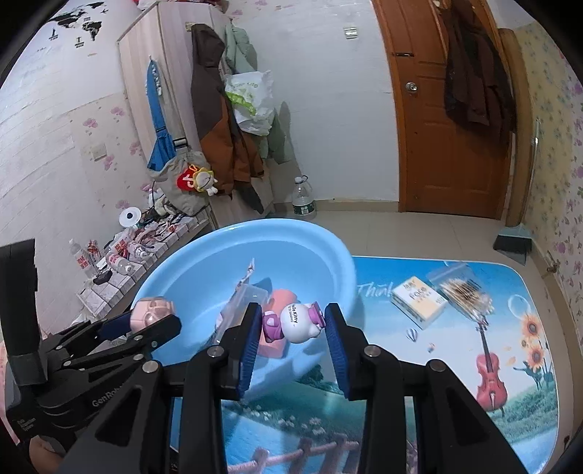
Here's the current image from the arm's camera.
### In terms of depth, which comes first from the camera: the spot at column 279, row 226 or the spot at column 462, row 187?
The spot at column 279, row 226.

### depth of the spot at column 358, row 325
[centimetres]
25.5 cm.

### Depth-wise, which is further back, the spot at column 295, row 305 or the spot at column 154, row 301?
The spot at column 154, row 301.

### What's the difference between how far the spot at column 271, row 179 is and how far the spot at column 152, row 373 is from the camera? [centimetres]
165.2 cm.

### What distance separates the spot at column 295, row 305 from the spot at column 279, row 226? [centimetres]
20.0 cm.

